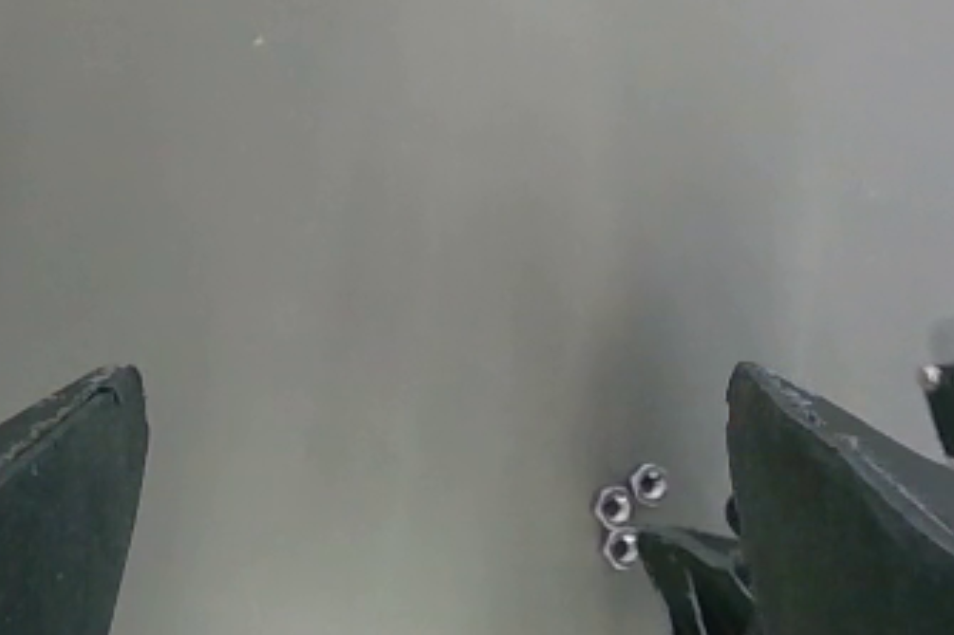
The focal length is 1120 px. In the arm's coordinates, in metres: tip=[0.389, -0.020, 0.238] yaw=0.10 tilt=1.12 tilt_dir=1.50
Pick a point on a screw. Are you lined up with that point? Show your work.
Screw: at (647, 482)
Going straight down, the gripper lands at: (221, 453)
Offset right in the image: about 0.150 m
Offset up in the image: about -0.009 m
Image right, in the arm's axes = (cos(yaw), sin(yaw)) = (cos(0.10), sin(0.10)) = (0.995, 0.100)
Image up, in the arm's axes = (-sin(yaw), cos(yaw)) = (-0.100, 0.995)
Move = offset right * image right + offset up * image up = 0.150 * (0.995, 0.100) + (-0.009) * (-0.100, 0.995) = (0.150, 0.006) m
New position = tip + move = (0.389, -0.020) + (0.150, 0.006) = (0.539, -0.014) m
Length of the move = sqrt(0.150^2 + 0.006^2) = 0.150 m
Lined up (within 0.02 m)? 0.150 >= 0.02, so no
